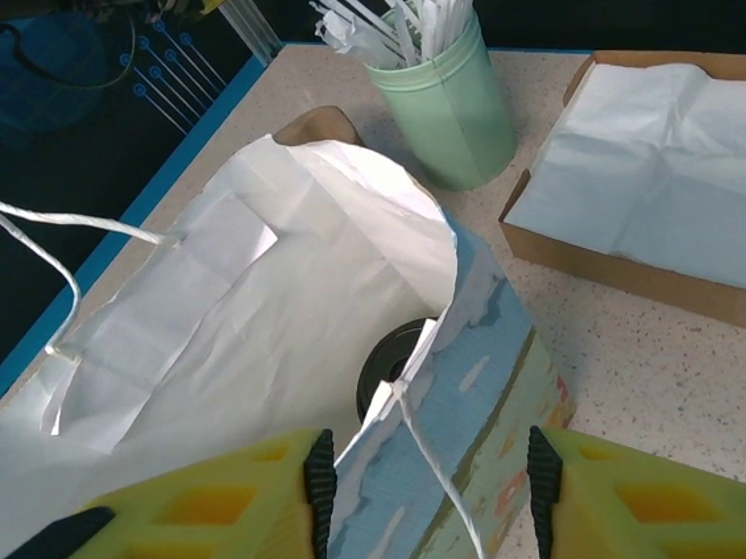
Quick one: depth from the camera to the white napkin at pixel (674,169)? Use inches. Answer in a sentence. Seen from the camera, the white napkin at pixel (674,169) lies at a depth of 15.9 in.
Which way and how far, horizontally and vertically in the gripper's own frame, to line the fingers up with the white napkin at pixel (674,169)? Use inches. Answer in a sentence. To center the white napkin at pixel (674,169) on the tool axis, the gripper moves 7.7 in right and 1.6 in down.
